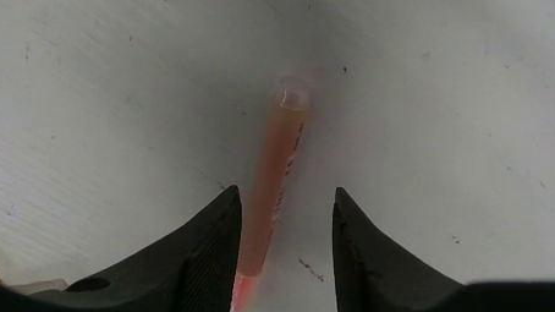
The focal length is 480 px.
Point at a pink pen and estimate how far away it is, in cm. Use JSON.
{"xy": [290, 111], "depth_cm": 14.5}
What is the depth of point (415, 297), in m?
0.07
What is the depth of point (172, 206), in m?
0.18
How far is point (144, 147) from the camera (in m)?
0.17
